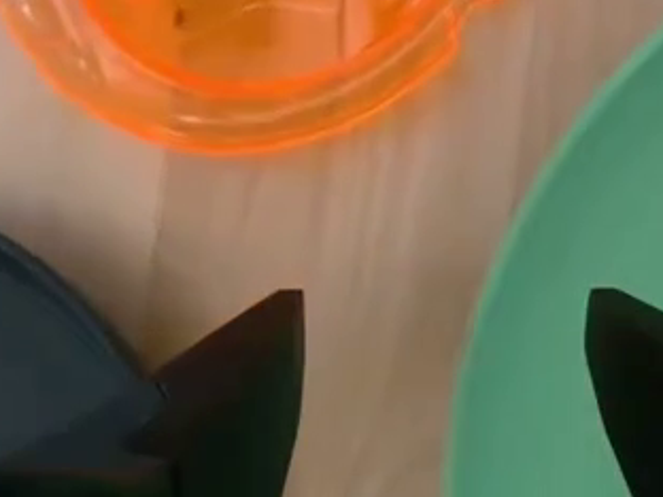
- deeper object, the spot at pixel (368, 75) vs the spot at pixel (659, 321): The spot at pixel (368, 75).
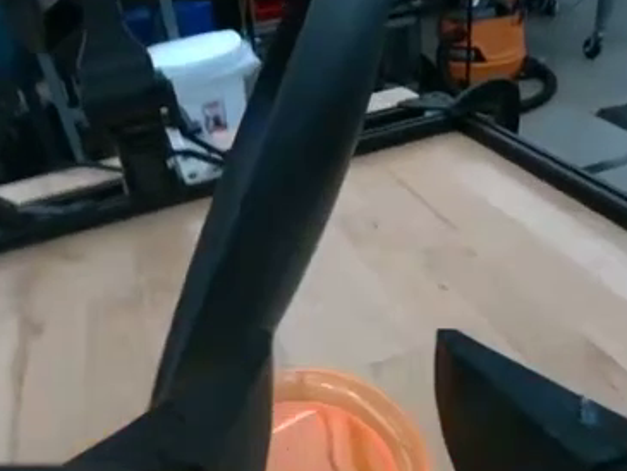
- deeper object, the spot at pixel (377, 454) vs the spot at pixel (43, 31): The spot at pixel (377, 454).
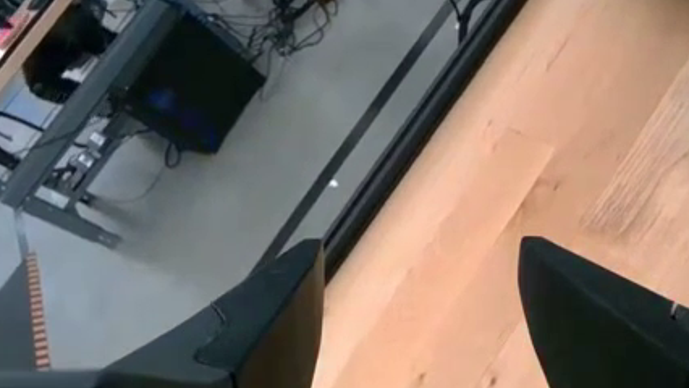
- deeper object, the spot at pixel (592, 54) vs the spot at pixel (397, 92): The spot at pixel (397, 92).
